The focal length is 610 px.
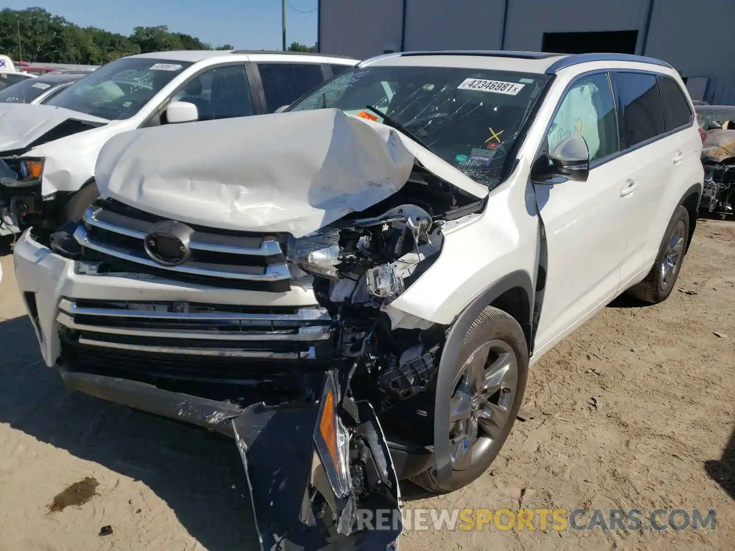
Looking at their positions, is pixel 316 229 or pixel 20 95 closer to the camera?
pixel 316 229

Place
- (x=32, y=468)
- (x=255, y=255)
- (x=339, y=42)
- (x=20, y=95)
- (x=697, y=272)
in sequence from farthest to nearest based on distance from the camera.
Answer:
(x=339, y=42) > (x=20, y=95) > (x=697, y=272) > (x=32, y=468) > (x=255, y=255)

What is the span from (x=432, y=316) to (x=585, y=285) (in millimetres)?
1622

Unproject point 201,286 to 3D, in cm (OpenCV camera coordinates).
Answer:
(-65, 4, 239)

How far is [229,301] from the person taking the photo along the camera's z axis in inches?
92.7

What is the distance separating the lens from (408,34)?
2570 centimetres

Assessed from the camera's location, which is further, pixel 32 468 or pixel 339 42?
pixel 339 42

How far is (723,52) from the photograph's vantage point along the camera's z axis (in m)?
20.2

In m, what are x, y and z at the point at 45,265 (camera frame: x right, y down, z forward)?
(-1.44, -0.04, 2.72)

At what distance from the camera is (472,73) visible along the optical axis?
348 cm

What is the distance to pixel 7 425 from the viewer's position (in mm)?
3217

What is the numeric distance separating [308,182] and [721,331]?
3.83 metres

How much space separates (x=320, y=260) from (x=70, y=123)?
14.5 ft

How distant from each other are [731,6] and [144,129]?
22.2 meters

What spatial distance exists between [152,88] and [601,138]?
14.2 feet

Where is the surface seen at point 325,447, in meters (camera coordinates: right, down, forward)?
(-0.14, 0.59, 2.07)

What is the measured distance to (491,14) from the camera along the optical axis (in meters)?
23.7

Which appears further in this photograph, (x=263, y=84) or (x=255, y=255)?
(x=263, y=84)

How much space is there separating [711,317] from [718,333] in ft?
1.08

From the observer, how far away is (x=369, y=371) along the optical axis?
92.6 inches

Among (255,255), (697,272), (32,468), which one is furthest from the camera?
(697,272)

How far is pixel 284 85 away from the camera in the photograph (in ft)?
21.8

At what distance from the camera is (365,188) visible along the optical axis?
97.7 inches
